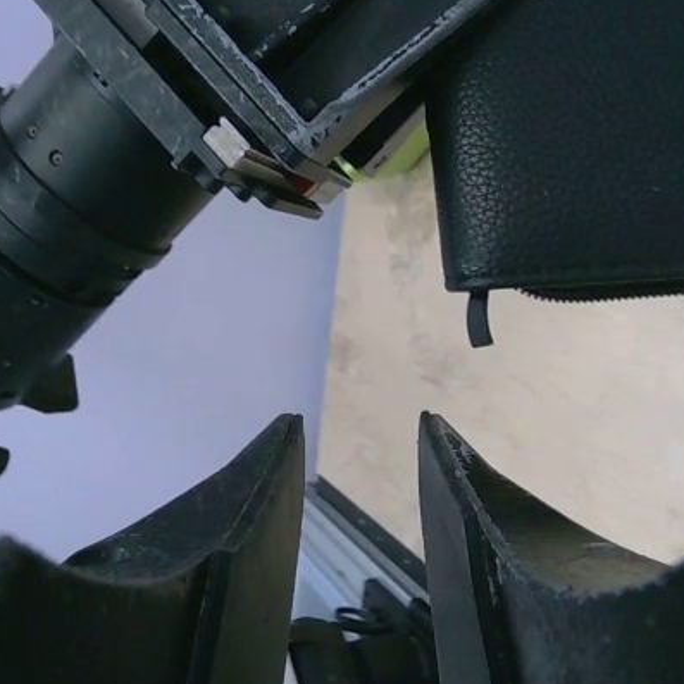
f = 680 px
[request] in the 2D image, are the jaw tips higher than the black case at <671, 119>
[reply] no
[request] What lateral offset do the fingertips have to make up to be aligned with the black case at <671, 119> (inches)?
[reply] right by 2.6
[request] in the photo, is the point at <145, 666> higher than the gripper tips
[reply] no
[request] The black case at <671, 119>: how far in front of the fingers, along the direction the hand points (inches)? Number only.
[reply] 1.8
